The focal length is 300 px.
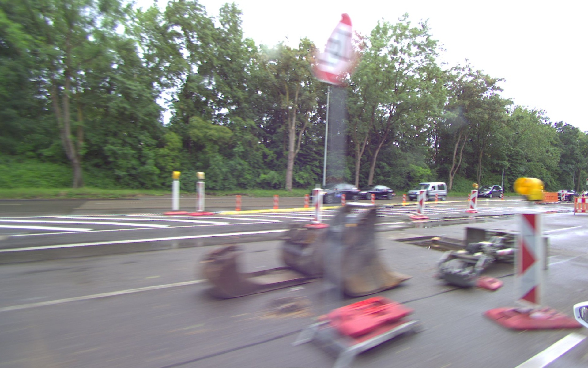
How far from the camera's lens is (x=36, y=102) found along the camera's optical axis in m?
23.1

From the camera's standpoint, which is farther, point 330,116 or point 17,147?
point 17,147

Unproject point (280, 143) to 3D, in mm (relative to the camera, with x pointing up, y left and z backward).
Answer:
(3737, 1476, -27778)

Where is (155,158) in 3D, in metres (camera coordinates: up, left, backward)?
(1.94, 10.21, -21.90)

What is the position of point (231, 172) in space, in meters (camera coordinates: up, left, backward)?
(1.08, 5.44, -25.19)

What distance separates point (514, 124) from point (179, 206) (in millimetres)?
47981

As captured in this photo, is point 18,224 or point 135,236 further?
point 18,224

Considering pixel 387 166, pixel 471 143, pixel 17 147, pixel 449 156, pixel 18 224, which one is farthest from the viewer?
pixel 471 143

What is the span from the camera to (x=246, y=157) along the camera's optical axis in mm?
28809

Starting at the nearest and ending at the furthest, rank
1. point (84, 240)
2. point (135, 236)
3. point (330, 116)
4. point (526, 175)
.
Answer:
point (330, 116), point (84, 240), point (135, 236), point (526, 175)

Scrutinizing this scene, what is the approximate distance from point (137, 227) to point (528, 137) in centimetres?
6784

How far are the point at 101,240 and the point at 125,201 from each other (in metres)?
9.72

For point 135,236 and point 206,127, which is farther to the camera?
point 206,127

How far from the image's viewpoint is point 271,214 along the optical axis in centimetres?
1159

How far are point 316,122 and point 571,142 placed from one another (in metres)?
71.1

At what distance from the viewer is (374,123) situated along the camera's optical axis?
34389 millimetres

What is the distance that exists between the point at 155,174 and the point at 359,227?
2109 centimetres

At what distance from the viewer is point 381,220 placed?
11604mm

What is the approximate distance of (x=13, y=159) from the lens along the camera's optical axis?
61.8ft

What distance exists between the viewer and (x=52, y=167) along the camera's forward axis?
19.2 meters

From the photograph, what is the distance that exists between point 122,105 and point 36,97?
33.1 ft

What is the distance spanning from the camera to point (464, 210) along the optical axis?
1769 cm

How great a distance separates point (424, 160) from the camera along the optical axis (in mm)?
47596
